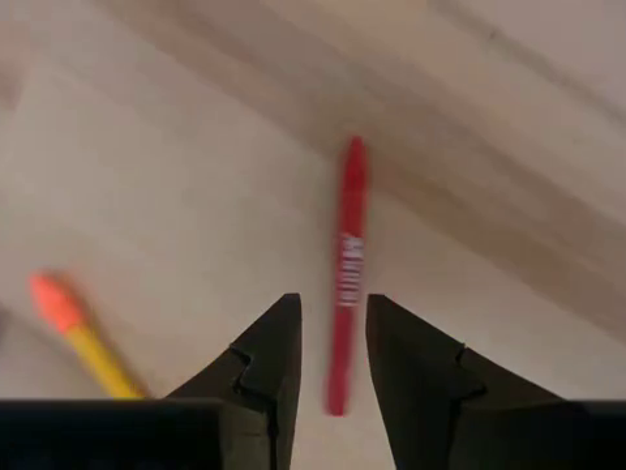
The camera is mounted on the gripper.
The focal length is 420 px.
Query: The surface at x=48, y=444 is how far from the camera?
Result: 34 millimeters
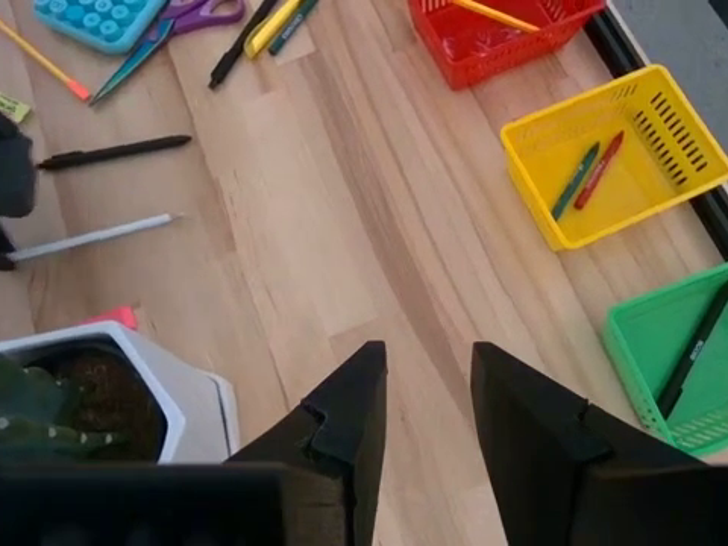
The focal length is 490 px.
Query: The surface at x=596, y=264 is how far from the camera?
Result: 413 millimeters
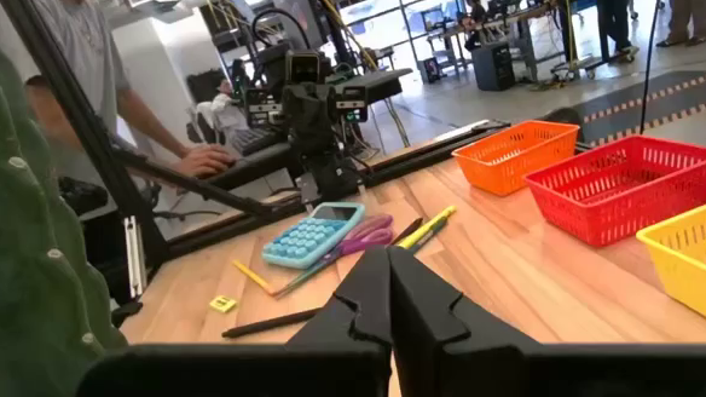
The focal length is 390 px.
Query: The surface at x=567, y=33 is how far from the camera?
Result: 3618 millimeters
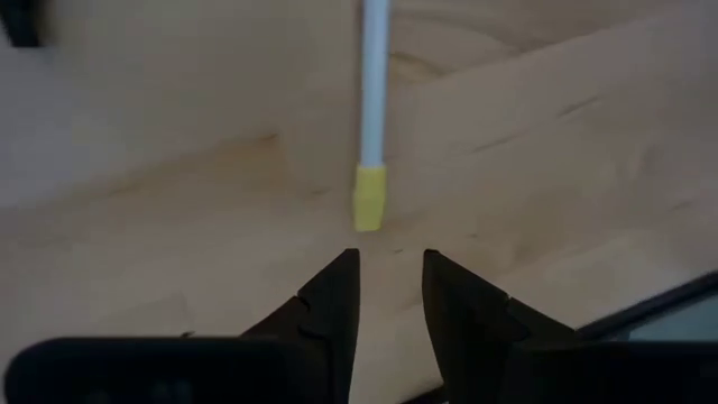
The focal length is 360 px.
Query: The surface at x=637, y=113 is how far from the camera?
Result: 157 millimeters
